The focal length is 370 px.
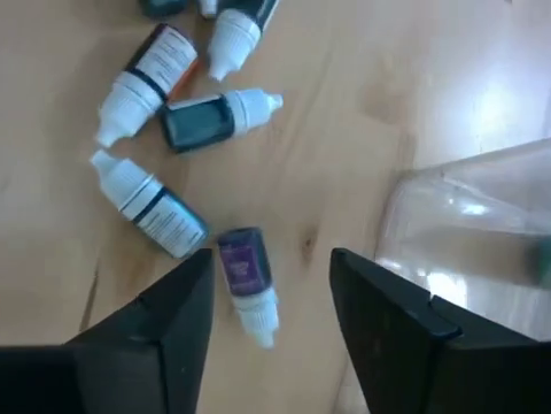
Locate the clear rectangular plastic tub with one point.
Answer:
(499, 231)

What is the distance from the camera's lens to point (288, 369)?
16.7 centimetres

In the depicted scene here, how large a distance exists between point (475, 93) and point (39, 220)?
22.1 cm

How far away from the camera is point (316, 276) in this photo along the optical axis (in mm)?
172

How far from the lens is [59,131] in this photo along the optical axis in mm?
126

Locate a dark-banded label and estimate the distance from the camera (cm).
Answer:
(149, 207), 12.6 cm

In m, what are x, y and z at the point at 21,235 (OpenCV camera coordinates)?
(-0.088, 0.010, 0.122)

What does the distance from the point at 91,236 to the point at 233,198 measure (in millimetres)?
57

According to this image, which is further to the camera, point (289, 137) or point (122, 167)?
point (289, 137)

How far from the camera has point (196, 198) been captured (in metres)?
0.148

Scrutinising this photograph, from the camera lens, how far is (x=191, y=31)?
14.5 cm

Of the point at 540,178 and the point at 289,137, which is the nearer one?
the point at 289,137

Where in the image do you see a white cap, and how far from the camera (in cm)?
(257, 314), 14.5 cm

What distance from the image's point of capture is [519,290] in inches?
8.96

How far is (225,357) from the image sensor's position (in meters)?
0.154

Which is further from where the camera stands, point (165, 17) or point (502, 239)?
point (502, 239)

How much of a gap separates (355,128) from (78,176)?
4.80 inches

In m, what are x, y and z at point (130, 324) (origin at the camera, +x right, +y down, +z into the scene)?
(-0.025, 0.020, 0.061)

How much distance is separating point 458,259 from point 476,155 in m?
0.057

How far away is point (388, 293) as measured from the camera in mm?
81
